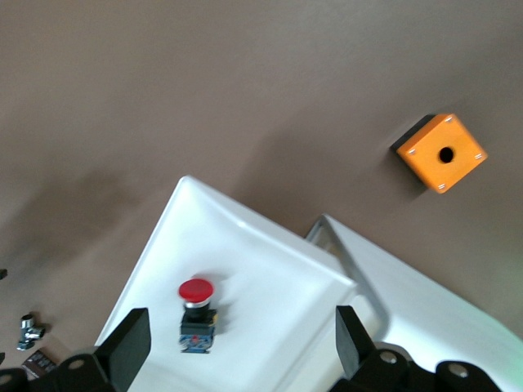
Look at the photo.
[INFO] pre-approach fingertip alignment for the orange box at 438,147: 9.4 in to the right / 3.8 in up.
[INFO] estimated depth of the orange box at 438,147: 16.0 in.
